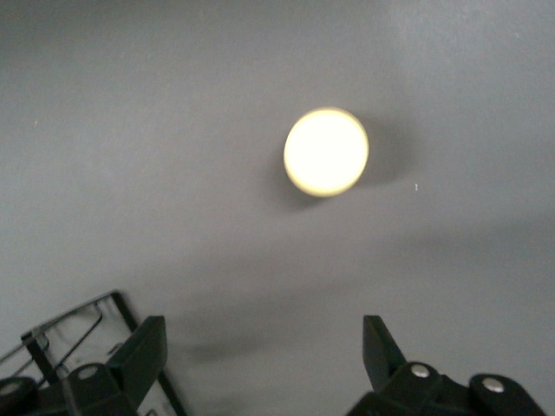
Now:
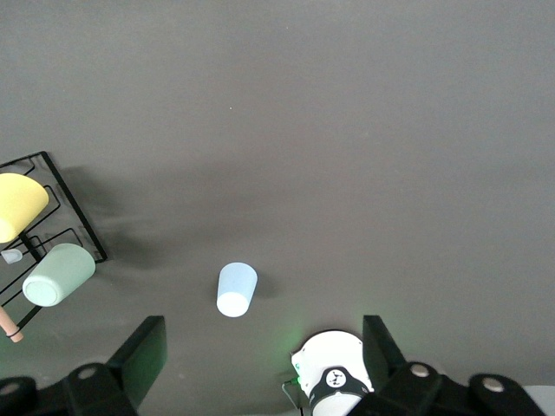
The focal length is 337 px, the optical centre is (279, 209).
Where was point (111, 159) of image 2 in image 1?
[215, 293]
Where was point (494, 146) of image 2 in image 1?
out of view
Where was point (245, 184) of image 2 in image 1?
[445, 314]
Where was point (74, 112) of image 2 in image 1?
[160, 226]
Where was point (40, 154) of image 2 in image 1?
[110, 296]
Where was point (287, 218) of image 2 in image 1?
[528, 370]
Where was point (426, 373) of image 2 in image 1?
on the gripper
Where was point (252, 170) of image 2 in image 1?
[457, 288]
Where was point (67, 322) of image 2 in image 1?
out of view
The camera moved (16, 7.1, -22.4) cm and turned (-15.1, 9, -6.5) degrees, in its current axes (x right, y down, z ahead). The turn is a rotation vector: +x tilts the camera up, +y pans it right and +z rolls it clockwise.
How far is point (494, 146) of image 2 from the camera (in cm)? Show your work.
Same point in image 1: out of view, so can't triangulate
Estimated depth ≈ 56.0 cm
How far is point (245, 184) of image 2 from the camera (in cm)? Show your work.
Same point in image 1: (445, 314)
Lens distortion: small
Corrected for the turn = (445, 314) rotated by (15.1, -9, 6.5) degrees = (371, 232)
Shift in x = 371 − 245 = 126 px
Pixels from centre = 371 − 279 = 92 px
Depth = (focal length × move right − pixels from centre × move ahead) / shift = (337 × 16 − 92 × (-22.4)) / 126 = (5392 − (-2060.8)) / 126 = 7452.8 / 126 = 59.1 cm
